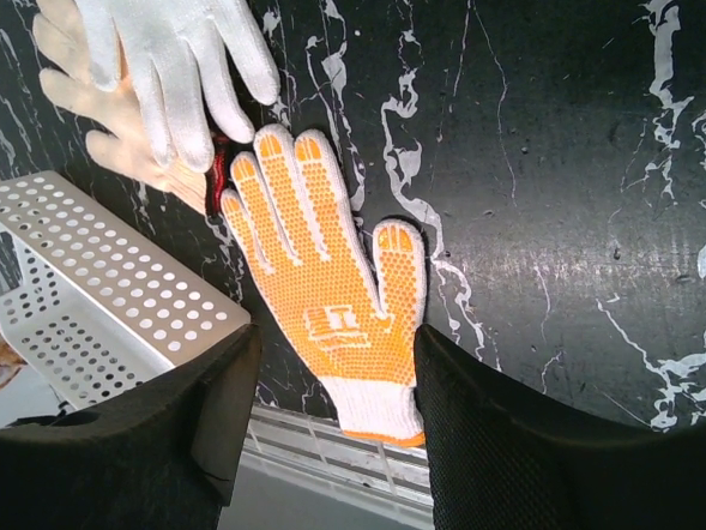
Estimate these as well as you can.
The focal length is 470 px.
**Let me know the depth of the point at <154, 417>. Roughly is fine.**
7 cm

**How far does the point at <472, 74> lie from the point of view of this shot? Roughly is fine.**
21 cm

**How far is the yellow glove @ <326, 302> from me, looking through this camera? Roughly is fine.**
32 cm

